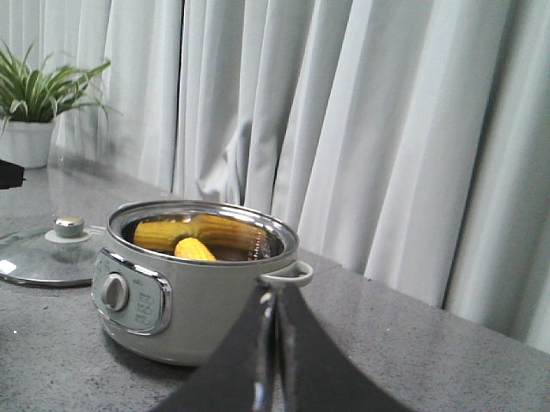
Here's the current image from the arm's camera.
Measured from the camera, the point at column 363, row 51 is 76.0 centimeters away.
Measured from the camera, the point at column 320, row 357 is 7.8 centimeters away.
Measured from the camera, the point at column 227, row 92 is 107.9 centimeters away.
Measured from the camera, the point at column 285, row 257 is 47.9 centimeters away.
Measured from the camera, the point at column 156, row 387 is 43.4 centimeters away.
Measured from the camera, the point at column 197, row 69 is 107.5 centimeters away.
